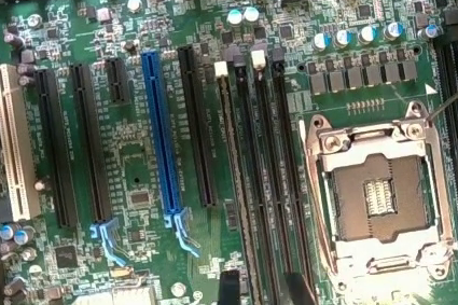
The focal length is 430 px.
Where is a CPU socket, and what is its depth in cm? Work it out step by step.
Position in the image: (383, 200)
Opposite edges: (369, 125), (391, 270)
Size in pixels = sqrt((391 - 369)**2 + (270 - 125)**2) = 147 px
Real size ~ 8.2 cm
Depth = focal length * real size / size in pixels = 430 * 8.2 / 147 = 24.0 cm
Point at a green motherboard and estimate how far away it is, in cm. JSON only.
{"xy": [183, 11], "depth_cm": 24.2}
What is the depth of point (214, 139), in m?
0.241
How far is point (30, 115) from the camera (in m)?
0.243
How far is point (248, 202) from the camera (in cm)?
23.9
